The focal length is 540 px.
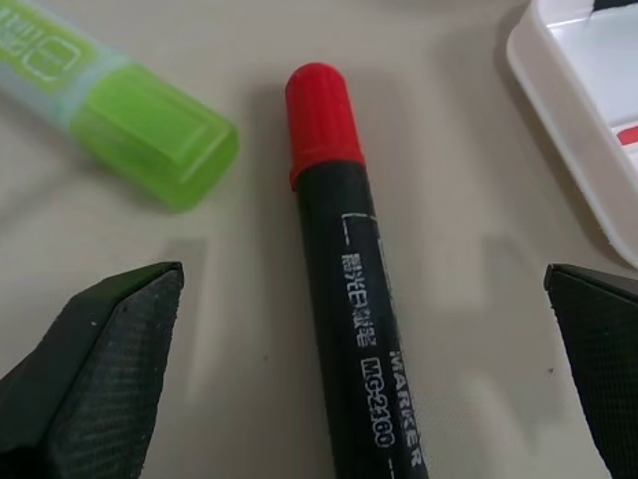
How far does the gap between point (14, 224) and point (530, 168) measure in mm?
126

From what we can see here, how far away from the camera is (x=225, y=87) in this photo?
143 mm

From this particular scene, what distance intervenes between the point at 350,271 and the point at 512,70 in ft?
0.272

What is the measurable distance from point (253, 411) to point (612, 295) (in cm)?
7.2

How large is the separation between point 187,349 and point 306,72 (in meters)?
0.072

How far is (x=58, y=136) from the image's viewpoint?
132mm

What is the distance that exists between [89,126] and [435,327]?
0.296 ft

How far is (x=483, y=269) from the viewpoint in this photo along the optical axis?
0.127 m

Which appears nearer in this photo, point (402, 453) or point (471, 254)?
point (402, 453)

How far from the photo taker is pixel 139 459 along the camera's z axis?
0.260ft

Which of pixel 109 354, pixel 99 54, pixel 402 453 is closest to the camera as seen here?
pixel 109 354

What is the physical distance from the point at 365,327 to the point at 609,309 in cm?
4.5

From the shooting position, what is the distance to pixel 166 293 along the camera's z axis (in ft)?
0.306

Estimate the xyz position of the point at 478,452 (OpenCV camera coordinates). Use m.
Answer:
(0.032, 0.043, 0.108)

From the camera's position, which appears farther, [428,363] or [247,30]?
[247,30]

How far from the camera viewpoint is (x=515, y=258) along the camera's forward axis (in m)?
0.129

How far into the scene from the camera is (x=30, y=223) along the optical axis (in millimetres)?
124

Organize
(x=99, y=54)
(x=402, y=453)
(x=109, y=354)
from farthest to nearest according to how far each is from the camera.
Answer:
(x=99, y=54) → (x=402, y=453) → (x=109, y=354)

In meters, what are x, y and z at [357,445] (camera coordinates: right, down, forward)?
(0.007, 0.039, 0.101)

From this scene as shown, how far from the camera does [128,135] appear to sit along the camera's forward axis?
0.121 metres

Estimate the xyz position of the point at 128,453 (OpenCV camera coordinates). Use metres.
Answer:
(-0.026, 0.030, 0.075)

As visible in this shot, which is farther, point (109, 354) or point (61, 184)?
point (61, 184)

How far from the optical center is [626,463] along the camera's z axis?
75 millimetres
